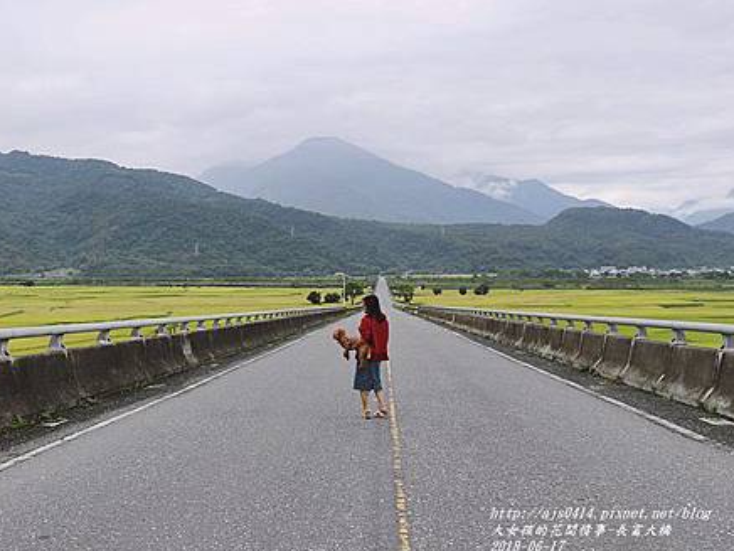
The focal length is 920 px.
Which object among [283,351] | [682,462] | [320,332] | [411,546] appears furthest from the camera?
[320,332]

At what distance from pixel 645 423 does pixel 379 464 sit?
455cm

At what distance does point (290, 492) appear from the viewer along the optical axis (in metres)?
7.76

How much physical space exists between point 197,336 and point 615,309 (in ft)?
159

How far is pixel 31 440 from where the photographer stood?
10.8 m

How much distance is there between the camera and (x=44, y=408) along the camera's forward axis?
1296 cm

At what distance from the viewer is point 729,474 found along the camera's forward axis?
8578mm

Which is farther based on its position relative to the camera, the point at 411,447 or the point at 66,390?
the point at 66,390

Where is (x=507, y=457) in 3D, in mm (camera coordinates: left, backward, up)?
(-1445, -9420, -1871)

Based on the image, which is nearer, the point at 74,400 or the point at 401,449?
the point at 401,449

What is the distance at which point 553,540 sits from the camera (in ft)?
20.6

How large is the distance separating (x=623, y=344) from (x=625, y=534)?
41.4 ft

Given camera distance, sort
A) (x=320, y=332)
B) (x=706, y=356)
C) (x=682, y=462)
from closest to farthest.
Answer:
(x=682, y=462)
(x=706, y=356)
(x=320, y=332)

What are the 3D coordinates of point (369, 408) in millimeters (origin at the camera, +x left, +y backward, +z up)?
(-37, -13565, -1974)

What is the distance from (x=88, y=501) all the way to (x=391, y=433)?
14.9 feet

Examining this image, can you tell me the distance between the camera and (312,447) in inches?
401

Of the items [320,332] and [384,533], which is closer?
[384,533]

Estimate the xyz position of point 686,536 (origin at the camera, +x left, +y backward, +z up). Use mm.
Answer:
(-2223, -6395, -1819)

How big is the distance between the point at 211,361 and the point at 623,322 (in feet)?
37.5

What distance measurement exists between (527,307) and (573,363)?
55.7 metres

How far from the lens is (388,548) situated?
5989mm

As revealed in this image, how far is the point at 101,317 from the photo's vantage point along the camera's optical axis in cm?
5562

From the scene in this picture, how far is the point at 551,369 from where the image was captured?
21.4 meters
